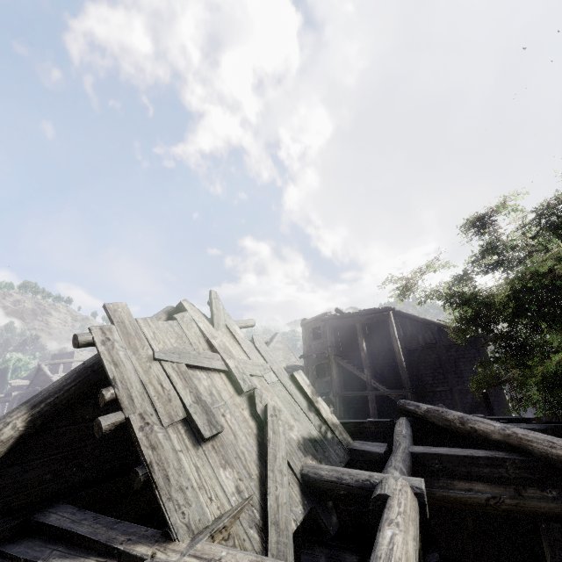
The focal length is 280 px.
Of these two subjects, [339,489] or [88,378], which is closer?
[339,489]

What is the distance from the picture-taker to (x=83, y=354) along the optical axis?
50.1 m

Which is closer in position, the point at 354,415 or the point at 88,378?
the point at 88,378

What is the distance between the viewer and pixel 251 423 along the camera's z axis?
15.7ft

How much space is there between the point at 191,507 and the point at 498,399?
20.8 m

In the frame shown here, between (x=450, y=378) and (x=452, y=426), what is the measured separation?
14840 mm

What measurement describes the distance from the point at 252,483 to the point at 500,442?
15.2ft

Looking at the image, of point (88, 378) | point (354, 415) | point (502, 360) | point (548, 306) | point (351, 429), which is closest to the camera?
point (88, 378)

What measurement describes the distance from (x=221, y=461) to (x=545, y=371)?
8.97m

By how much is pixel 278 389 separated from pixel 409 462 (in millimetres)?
2658

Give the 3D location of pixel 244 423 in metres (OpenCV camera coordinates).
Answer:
(-0.61, 2.39, 4.71)

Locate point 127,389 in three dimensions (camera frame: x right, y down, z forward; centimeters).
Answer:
(-219, 155, 401)

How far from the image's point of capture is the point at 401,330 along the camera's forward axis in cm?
2122

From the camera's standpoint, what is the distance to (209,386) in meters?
4.90

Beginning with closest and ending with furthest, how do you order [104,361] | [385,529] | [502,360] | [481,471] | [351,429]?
1. [385,529]
2. [104,361]
3. [481,471]
4. [351,429]
5. [502,360]

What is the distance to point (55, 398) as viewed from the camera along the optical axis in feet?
13.2

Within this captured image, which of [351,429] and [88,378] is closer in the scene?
[88,378]

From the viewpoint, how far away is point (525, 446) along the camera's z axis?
476cm

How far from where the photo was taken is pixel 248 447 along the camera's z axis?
440 centimetres

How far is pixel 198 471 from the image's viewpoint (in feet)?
12.1

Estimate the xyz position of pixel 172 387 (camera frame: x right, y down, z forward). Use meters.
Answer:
(-1.69, 1.66, 4.38)

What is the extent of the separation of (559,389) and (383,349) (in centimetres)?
1376

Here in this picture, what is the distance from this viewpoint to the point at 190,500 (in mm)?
3344
